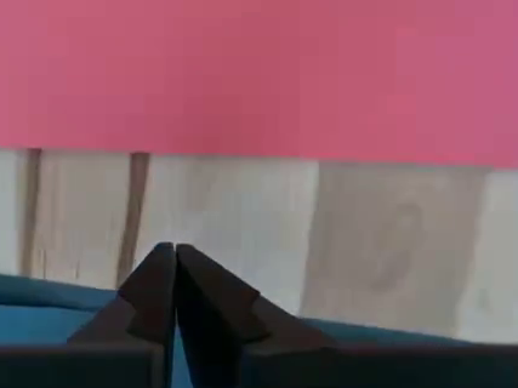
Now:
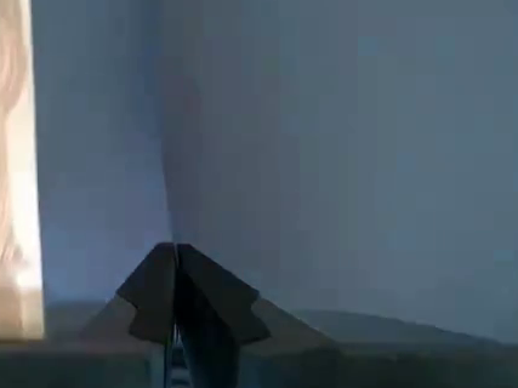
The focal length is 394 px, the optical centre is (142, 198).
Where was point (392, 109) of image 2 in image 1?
out of view
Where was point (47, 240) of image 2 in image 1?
out of view
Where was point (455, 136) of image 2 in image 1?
out of view
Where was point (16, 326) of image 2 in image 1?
out of view
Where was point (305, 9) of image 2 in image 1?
out of view
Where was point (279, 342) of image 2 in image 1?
on the gripper
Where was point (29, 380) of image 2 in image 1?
on the gripper
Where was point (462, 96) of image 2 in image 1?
out of view
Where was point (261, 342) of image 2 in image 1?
on the gripper
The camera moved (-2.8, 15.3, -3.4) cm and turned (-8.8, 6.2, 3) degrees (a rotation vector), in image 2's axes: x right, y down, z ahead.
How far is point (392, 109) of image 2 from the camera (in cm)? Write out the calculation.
Same point in image 1: out of view, so can't triangulate
Depth ≈ 18.9 cm
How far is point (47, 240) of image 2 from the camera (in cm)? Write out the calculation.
Same point in image 1: out of view, so can't triangulate
Depth ≈ 21.7 cm
